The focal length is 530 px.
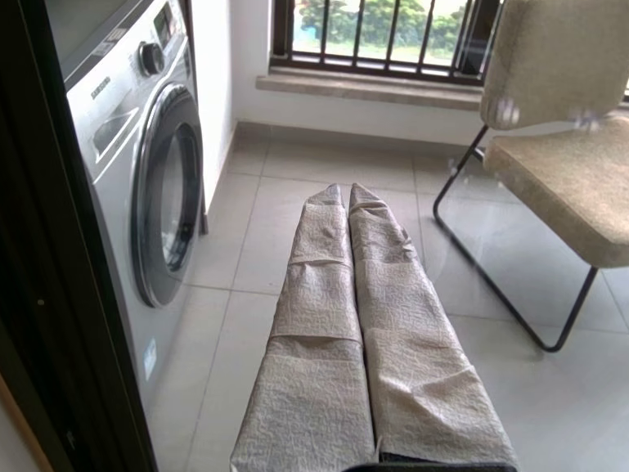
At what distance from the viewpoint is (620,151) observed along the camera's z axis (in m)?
1.591

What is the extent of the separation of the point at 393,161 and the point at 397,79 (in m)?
0.316

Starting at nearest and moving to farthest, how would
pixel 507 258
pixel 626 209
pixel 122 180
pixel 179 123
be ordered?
1. pixel 122 180
2. pixel 179 123
3. pixel 626 209
4. pixel 507 258

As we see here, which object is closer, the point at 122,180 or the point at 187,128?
the point at 122,180

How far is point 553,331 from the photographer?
155.6 centimetres

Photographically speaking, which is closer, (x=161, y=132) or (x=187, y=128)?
(x=161, y=132)

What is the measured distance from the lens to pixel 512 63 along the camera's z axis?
1483 mm

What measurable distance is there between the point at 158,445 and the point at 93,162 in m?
0.727

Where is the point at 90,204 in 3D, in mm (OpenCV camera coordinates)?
(-226, -30, 535)

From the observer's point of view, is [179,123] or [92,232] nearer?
[92,232]

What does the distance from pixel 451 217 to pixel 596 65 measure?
2.099 feet

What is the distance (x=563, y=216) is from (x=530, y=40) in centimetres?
50.0

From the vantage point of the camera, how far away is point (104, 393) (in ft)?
2.361

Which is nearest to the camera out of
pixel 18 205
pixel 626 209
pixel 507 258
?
pixel 18 205

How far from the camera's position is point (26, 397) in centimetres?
65.0

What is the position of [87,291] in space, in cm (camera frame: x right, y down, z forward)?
(-25.0, 6.3, 58.5)

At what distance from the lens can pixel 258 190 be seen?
1.911 meters

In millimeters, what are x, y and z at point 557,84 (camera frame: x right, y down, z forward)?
(715, -443, 1587)

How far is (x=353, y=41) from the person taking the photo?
2052mm

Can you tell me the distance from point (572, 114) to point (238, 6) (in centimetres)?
115.0

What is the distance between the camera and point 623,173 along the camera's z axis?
149.6 centimetres

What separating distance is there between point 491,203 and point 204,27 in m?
1.152

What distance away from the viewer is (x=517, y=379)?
142.6 centimetres
